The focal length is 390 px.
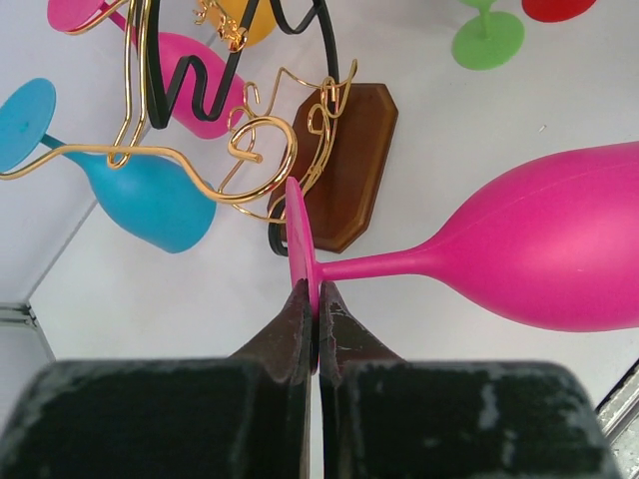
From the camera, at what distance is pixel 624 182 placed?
5.18 inches

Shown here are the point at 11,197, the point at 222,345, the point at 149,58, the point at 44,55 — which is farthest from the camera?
the point at 11,197

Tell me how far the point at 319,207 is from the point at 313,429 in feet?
1.252

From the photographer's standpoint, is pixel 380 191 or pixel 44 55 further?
pixel 44 55

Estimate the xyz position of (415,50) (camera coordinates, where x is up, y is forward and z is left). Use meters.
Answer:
(0.235, 0.478, -0.116)

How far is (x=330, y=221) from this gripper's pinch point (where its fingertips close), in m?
0.305

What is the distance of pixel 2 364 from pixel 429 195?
701mm

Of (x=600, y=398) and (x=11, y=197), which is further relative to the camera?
(x=11, y=197)

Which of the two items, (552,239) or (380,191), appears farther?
(380,191)

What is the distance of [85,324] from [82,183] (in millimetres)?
242

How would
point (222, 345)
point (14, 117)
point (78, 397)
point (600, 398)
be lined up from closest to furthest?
point (78, 397)
point (14, 117)
point (600, 398)
point (222, 345)

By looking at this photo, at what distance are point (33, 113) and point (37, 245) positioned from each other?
0.511 meters

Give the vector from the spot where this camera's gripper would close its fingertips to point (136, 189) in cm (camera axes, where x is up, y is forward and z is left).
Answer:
(6.1, 17.5, 15.4)

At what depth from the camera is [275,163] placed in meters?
0.523

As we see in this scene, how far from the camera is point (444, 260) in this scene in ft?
0.494

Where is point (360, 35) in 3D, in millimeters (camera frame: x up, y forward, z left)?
(276, 520, -52)

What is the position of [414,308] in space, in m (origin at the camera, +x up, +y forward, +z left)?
(-0.070, 0.397, -0.094)

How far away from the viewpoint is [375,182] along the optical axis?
445mm

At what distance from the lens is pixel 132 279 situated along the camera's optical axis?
0.585 metres

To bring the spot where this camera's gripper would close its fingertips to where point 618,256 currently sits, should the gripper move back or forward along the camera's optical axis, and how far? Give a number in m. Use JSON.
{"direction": "back", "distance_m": 0.018}

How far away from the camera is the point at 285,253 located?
40.7 centimetres

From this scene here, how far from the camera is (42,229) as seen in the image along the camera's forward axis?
660 millimetres

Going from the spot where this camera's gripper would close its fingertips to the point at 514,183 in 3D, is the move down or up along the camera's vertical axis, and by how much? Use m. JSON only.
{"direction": "up", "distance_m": 0.040}

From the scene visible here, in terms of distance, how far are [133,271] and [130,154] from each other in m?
0.416

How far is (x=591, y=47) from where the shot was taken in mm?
389

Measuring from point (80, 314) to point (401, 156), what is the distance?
553 mm

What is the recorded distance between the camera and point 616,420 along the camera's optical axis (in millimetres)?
308
